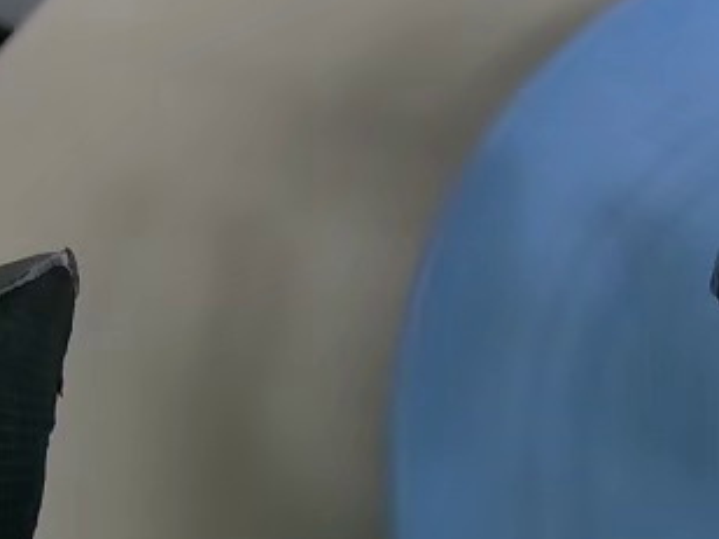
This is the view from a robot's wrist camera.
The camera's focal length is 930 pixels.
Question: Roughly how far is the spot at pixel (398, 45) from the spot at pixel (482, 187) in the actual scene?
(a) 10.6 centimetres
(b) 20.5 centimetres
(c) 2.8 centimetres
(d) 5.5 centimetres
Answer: d

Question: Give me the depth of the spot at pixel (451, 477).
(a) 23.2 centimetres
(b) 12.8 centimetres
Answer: b

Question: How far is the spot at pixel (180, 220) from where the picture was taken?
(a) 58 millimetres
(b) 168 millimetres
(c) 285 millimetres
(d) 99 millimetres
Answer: b

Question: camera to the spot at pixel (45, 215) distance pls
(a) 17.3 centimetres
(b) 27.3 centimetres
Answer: a

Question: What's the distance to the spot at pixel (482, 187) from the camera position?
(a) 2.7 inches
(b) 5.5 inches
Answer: b

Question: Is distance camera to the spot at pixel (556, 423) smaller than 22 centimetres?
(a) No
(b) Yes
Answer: b

